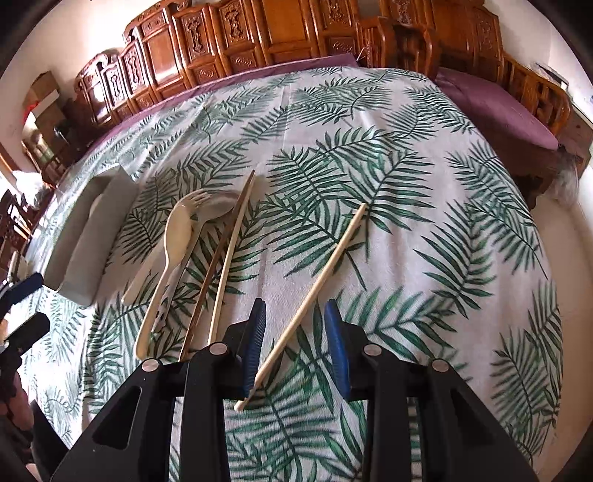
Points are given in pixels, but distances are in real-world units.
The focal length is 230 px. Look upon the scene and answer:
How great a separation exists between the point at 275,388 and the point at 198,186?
23.3 centimetres

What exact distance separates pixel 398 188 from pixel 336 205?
0.212 feet

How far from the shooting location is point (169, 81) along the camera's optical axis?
894mm

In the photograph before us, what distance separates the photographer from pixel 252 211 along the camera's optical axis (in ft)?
0.70

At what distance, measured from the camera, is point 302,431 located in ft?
0.38

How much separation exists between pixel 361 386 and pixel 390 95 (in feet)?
1.34

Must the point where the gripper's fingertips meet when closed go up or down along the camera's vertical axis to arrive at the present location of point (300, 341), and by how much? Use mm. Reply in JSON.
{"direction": "down", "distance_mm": 26}

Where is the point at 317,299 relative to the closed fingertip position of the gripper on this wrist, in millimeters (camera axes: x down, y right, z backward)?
(-1, 15, -33)

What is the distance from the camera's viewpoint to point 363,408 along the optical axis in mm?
118

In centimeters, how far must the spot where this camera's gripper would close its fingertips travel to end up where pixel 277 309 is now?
3.8

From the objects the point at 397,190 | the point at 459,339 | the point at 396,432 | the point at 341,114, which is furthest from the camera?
the point at 341,114

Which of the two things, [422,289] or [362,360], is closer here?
[362,360]

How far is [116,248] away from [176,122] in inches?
12.48

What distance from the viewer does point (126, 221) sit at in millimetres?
260

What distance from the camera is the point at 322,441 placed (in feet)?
0.36

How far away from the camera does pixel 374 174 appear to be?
0.21 m

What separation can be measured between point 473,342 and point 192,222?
26.5 cm

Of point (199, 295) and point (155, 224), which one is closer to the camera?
point (199, 295)

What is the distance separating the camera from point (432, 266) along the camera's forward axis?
0.16 m

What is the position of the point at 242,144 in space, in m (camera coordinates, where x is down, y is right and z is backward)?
(-0.142, -0.070, -0.278)

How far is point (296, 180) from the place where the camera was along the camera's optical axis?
0.738ft

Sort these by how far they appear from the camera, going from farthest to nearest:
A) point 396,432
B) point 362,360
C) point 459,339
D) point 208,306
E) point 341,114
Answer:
point 341,114, point 208,306, point 459,339, point 362,360, point 396,432

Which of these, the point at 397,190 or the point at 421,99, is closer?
the point at 397,190

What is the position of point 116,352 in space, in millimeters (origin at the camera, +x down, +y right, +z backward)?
(106, -186, -165)

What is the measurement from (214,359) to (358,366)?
2.06 inches

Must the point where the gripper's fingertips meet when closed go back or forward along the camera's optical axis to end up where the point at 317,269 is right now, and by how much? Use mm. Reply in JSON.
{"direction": "forward", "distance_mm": 45}

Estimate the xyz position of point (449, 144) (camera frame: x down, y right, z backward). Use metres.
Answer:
(-0.135, 0.196, -0.219)
